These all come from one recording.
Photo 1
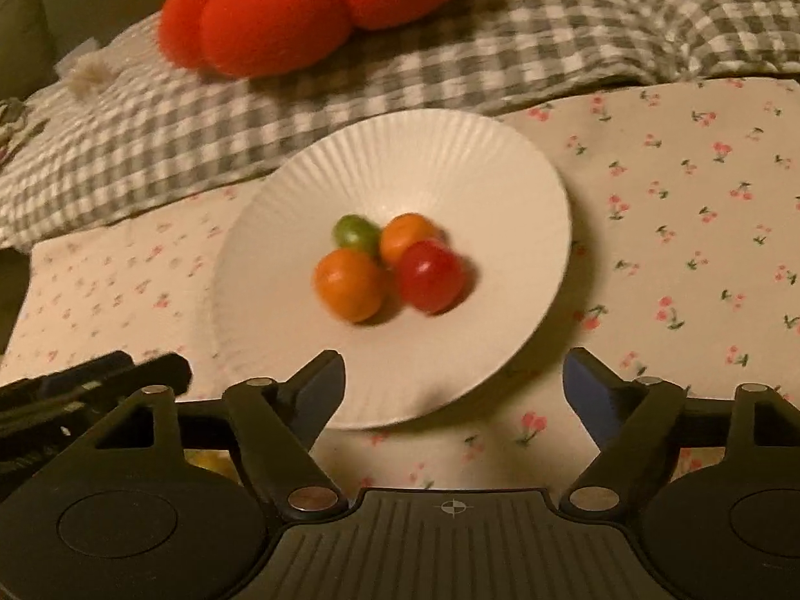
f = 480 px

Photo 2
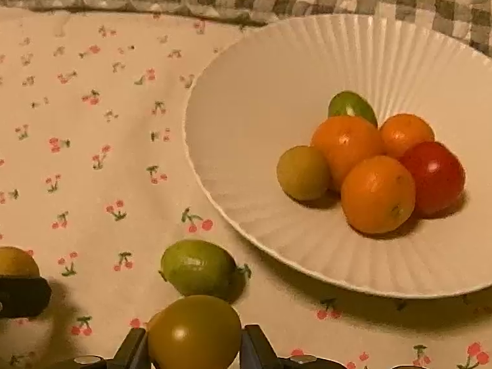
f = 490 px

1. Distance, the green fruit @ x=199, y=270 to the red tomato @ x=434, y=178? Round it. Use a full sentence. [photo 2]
The distance of the green fruit @ x=199, y=270 from the red tomato @ x=434, y=178 is about 0.12 meters.
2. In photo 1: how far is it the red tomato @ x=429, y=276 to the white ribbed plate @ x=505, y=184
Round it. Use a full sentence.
Measured in 3D, the distance from the red tomato @ x=429, y=276 to the white ribbed plate @ x=505, y=184 is 0.07 meters.
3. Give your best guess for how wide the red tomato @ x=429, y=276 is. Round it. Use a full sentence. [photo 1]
A grasp on the red tomato @ x=429, y=276 requires a jaw opening of about 0.04 meters.
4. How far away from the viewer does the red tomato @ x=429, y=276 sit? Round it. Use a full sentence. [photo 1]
The distance from the camera to the red tomato @ x=429, y=276 is 0.24 meters.
